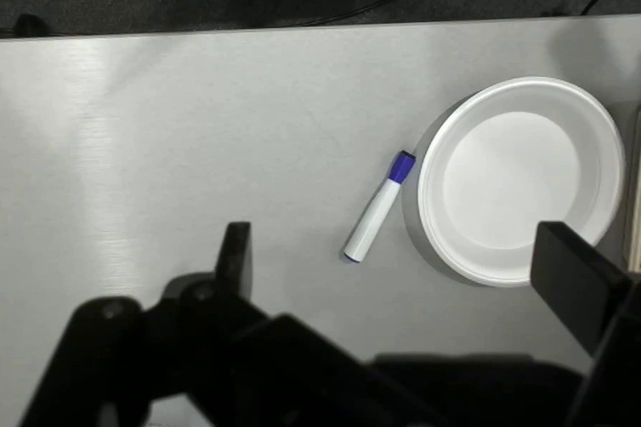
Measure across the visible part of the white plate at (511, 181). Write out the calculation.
True span ≈ 23.8 cm
Edge pixels: (415, 240), (613, 121)
Span in the image = √((613 − 415)² + (240 − 121)²) = 231 px
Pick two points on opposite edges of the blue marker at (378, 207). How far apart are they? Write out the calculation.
True span ≈ 13.0 cm
Edge pixels: (349, 260), (409, 153)
Span in the image = √((409 − 349)² + (260 − 153)²) = 123 px
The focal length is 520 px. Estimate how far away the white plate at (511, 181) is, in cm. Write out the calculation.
Distance = focal length × true span ÷ span in the image = 520 × 23.8 ÷ 231 = 53.6 cm
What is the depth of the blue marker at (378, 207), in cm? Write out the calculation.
Distance = focal length × true span ÷ span in the image = 520 × 13.0 ÷ 123 = 55.0 cm
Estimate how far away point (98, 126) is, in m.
0.518
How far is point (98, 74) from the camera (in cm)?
50.7
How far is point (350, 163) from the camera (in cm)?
54.8
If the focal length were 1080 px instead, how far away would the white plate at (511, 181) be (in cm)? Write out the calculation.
Distance = focal length × true span ÷ span in the image = 1080 × 23.8 ÷ 231 = 111.3 cm
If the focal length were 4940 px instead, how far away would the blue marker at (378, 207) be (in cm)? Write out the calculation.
Distance = focal length × true span ÷ span in the image = 4940 × 13.0 ÷ 123 = 522.1 cm
